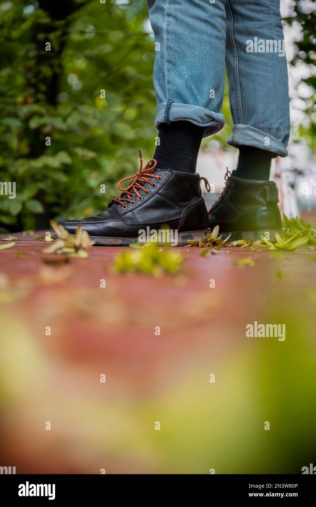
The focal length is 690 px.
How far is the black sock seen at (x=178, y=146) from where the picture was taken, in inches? About 52 in.
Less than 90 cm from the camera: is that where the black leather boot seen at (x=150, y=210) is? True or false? False.
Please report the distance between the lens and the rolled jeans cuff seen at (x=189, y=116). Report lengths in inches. About 51 in.
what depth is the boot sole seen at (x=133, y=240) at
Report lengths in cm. About 128 cm.
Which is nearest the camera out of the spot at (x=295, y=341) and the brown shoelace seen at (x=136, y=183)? The spot at (x=295, y=341).
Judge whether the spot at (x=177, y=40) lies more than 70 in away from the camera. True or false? False.
